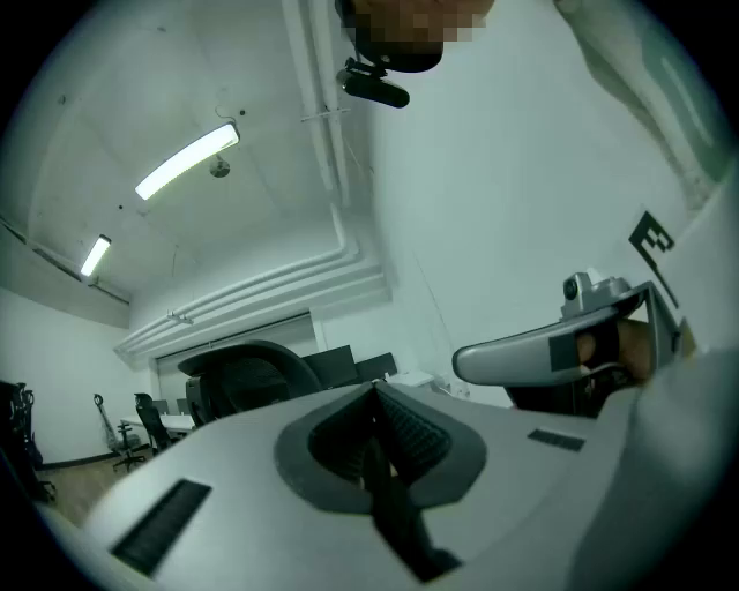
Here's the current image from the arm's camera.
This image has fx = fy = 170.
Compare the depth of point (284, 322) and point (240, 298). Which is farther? It's point (284, 322).
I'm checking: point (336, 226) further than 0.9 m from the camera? yes
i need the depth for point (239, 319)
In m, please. Depth: 1.86 m.
